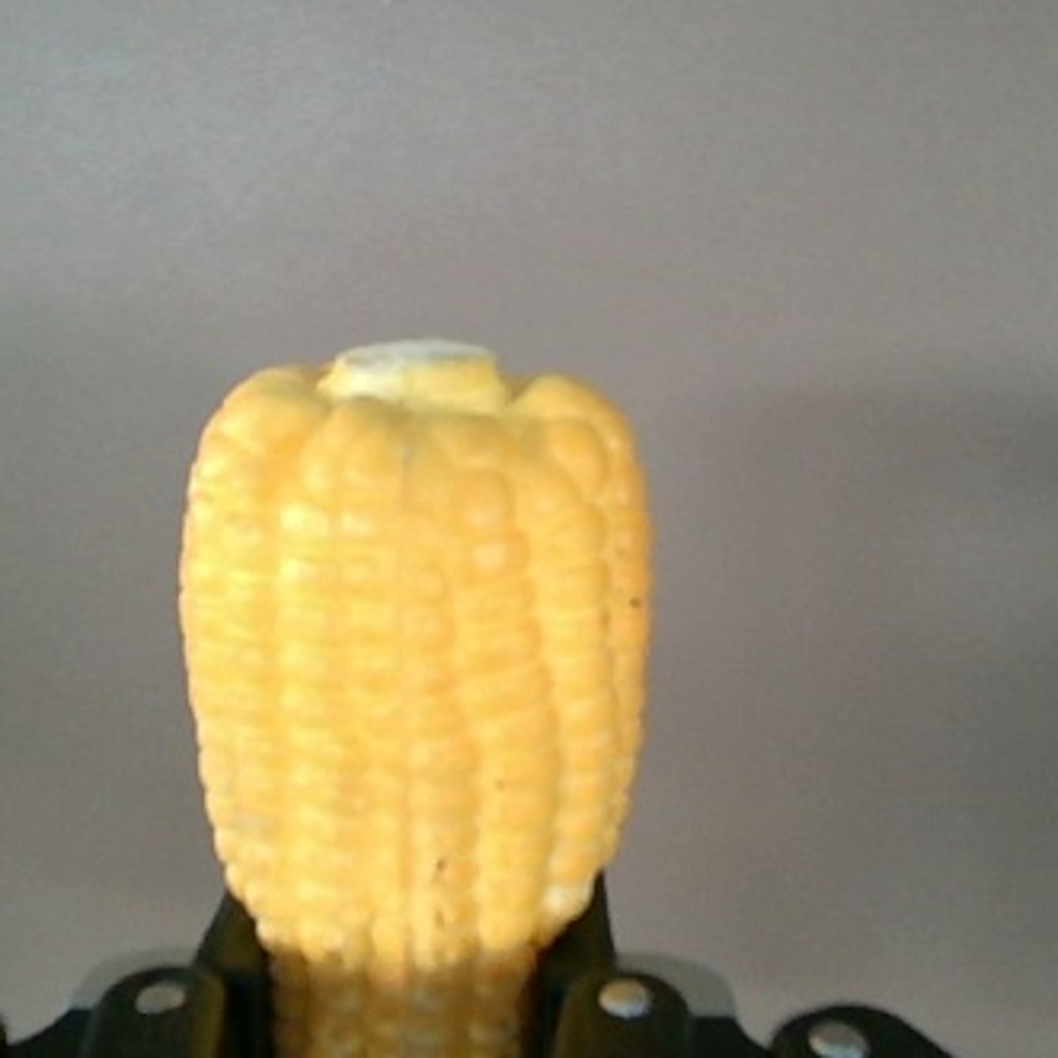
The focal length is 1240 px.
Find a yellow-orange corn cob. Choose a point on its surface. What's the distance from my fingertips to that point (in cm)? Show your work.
Where the fingertips would meet: pixel (431, 906), depth: about 16.4 cm
Yellow-orange corn cob: pixel (417, 522), depth: about 11.3 cm
Ahead = object depth - fingertip depth = 11.3 - 16.4 = -5.1 cm
Right of the fingertips: about 0.2 cm
Down from the fingertips: about -5.4 cm
Straight-line distance = sqrt(ahead^2 + right^2 + down^2) = sqrt((-5.1)^2 + 0.2^2 + (-5.4)^2) = 7.4 cm
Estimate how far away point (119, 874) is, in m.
0.390
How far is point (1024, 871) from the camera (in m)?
0.335
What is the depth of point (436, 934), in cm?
12.0
